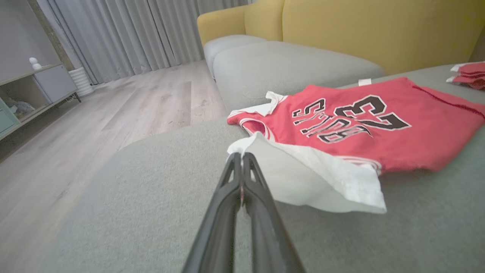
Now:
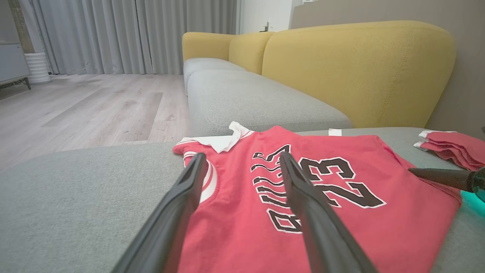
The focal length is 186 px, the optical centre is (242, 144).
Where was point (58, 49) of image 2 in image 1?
[92, 61]
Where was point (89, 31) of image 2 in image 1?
[113, 38]
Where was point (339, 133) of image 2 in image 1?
[369, 82]
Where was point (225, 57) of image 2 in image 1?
[242, 31]
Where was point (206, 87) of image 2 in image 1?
[233, 66]
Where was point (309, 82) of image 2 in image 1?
[335, 38]
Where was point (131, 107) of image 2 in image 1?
[168, 100]
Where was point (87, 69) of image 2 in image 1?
[120, 74]
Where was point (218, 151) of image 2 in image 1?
[264, 115]
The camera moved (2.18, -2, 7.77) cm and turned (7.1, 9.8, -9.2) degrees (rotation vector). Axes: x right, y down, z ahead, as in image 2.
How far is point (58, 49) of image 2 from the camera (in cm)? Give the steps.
Same point in image 1: (92, 61)
Lens distortion: too large to triangulate
Estimated depth ≈ 255.5 cm
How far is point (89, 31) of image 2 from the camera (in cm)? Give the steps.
Same point in image 1: (113, 38)
Lens distortion: too large to triangulate
Estimated depth ≈ 258.9 cm
